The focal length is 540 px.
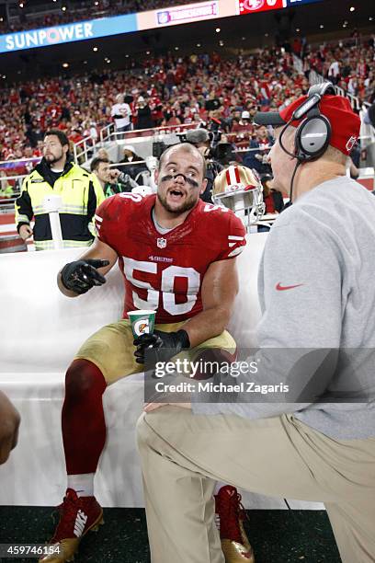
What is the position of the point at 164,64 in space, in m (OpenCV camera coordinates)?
(-0.90, -8.33, 20.92)

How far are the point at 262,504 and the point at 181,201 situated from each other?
1.14 metres

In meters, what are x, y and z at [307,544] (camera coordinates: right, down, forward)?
(0.37, 0.81, 1.67)

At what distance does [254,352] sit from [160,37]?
2301cm

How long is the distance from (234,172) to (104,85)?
19547mm

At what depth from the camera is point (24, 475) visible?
79.8 inches

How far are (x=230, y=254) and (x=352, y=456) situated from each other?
3.65 ft

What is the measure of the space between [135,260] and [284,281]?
1199mm

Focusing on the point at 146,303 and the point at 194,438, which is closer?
the point at 194,438

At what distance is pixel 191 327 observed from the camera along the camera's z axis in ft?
6.34

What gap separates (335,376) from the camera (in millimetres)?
1091

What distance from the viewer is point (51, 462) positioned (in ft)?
6.64

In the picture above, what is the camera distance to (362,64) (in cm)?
1608

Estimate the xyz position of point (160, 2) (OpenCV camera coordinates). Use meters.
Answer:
(-1.09, -11.23, 21.89)

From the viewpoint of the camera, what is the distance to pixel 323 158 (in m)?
1.18

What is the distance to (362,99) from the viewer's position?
44.9 ft

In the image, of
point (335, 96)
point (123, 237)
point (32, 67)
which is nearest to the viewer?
point (335, 96)

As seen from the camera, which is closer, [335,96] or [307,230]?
[307,230]

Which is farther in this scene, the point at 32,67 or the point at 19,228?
the point at 32,67

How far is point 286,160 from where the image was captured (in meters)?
1.25

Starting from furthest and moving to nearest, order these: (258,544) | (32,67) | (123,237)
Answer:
1. (32,67)
2. (123,237)
3. (258,544)

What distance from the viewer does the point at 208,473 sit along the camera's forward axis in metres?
1.16

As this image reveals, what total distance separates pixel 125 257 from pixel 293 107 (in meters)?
1.06
